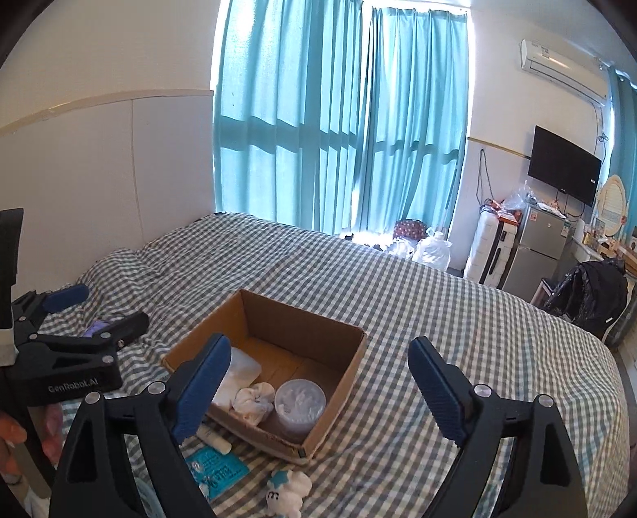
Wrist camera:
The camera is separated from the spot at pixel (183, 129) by 694 millimetres.
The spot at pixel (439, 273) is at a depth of 593 millimetres.
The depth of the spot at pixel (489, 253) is 1499 millimetres.
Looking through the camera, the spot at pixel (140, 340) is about 397 millimetres away.
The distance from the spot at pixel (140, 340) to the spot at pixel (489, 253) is 1933 millimetres.
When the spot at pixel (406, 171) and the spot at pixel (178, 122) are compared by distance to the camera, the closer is the spot at pixel (178, 122).
